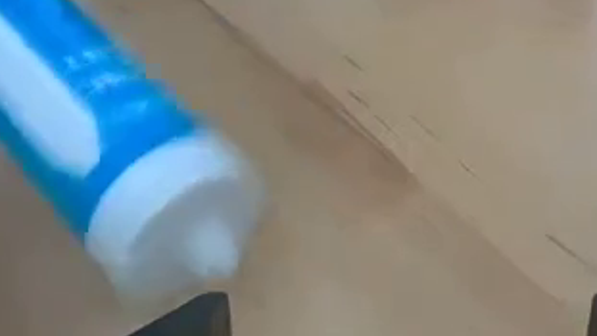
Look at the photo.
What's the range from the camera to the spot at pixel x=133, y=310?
7.9 in.
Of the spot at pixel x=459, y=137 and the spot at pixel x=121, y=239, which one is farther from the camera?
The spot at pixel x=459, y=137.
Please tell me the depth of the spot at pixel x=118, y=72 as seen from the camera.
6.6 in.
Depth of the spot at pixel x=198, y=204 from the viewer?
6.0 in.
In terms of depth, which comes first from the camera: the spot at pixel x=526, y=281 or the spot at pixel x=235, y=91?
The spot at pixel x=526, y=281.
